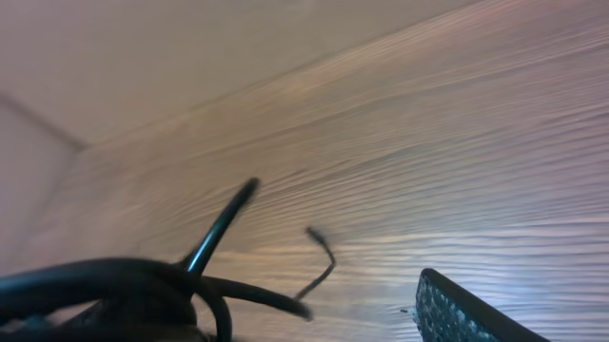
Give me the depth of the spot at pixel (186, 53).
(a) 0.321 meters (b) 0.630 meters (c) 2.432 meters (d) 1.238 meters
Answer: (b)
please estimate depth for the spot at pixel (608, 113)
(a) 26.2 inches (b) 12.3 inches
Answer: (b)
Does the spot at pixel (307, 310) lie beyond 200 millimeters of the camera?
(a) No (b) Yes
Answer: (b)
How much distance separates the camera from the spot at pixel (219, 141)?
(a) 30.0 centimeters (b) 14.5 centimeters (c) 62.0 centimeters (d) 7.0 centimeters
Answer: (c)
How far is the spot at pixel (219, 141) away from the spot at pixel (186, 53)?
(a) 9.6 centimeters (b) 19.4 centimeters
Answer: (b)
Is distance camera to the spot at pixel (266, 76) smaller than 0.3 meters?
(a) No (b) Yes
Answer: (a)
